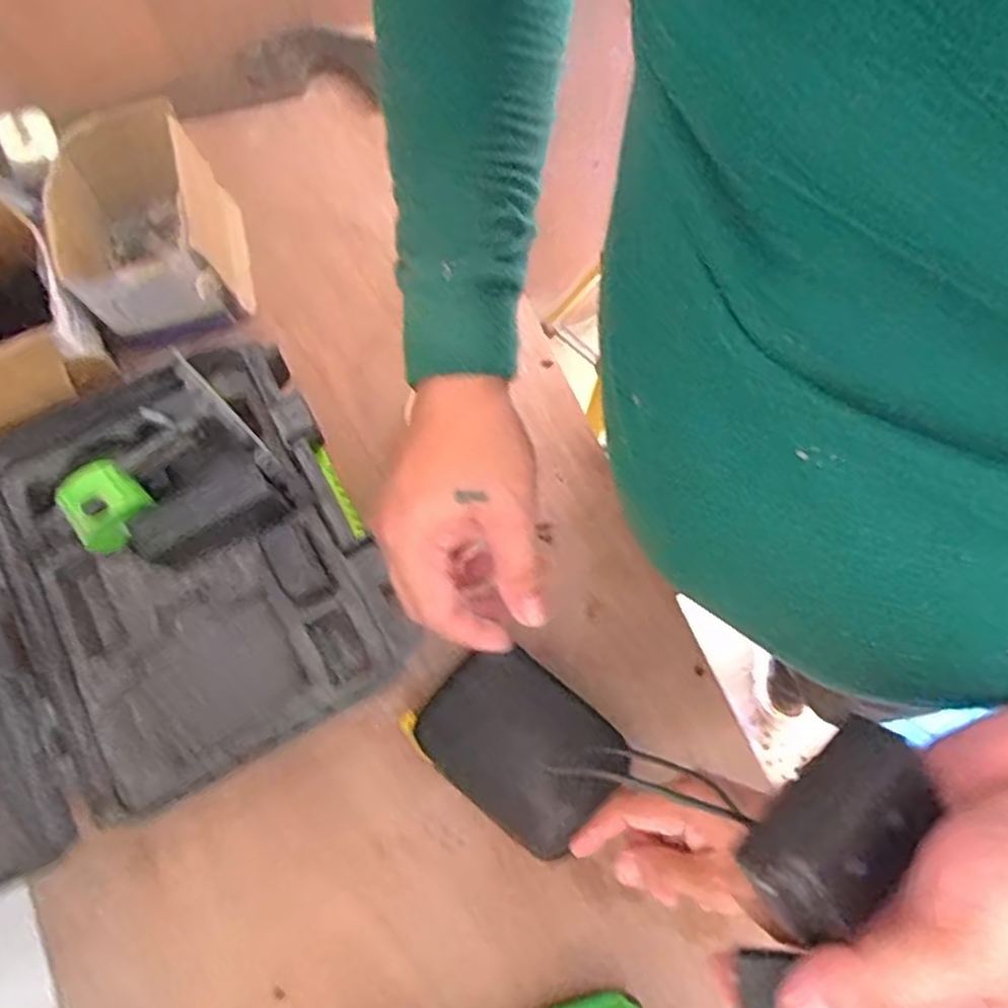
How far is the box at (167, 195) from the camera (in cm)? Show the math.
Edges: (127, 104), (177, 330)
Actual size ≈ 18.5 cm
Size in pixels = √((177 - 127)² + (330 - 104)²) = 231 px
Focal length ≈ 740 px
Distance from the camera = focal length · actual size / size in pixels = 740 · 18.5 / 231 = 59.3 cm
